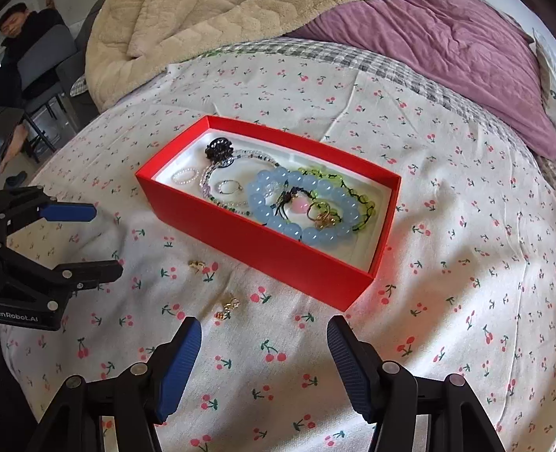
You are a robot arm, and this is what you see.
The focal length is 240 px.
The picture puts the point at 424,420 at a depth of 103 millimeters.
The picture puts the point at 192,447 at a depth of 96 millimeters.
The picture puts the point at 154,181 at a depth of 151 millimeters.
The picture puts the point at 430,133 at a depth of 285 millimeters.
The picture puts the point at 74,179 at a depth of 261 millimeters.
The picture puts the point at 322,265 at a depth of 126 millimeters.
